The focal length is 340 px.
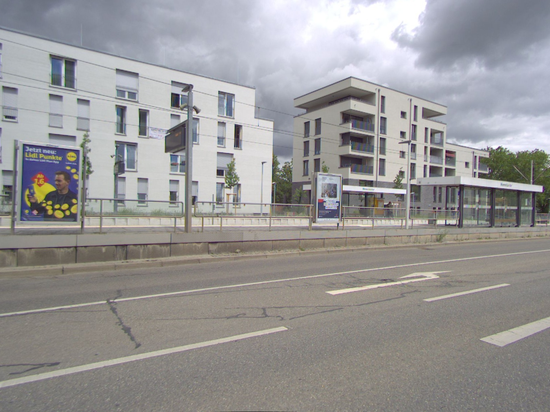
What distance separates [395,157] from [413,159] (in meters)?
4.44

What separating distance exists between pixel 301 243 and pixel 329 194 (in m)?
2.27

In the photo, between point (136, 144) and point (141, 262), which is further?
point (136, 144)

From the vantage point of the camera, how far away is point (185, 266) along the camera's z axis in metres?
8.62

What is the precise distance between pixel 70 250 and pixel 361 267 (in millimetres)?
7354

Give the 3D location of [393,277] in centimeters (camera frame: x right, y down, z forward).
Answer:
(268, 156, 783)

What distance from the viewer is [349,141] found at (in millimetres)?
45777

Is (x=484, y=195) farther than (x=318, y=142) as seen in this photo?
No

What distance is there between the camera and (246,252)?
34.4ft

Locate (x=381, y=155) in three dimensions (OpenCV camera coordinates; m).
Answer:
(15.23, -7.00, 49.56)

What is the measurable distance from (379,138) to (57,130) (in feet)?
131

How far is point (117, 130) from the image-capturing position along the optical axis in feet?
95.5

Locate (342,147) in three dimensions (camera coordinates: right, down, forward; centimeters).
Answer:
(898, -755, 4618)

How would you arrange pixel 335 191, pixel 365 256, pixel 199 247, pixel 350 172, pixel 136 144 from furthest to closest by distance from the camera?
1. pixel 350 172
2. pixel 136 144
3. pixel 335 191
4. pixel 365 256
5. pixel 199 247

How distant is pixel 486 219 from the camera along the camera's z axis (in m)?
21.3

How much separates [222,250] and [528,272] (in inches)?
321

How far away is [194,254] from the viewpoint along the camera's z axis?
31.4 ft

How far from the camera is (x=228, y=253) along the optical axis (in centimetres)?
1013

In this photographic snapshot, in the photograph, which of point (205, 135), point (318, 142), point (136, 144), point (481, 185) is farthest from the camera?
point (318, 142)

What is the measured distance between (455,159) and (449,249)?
5447 cm

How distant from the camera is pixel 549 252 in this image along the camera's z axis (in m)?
13.6

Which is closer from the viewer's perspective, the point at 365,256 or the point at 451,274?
the point at 451,274

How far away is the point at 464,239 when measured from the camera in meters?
18.2
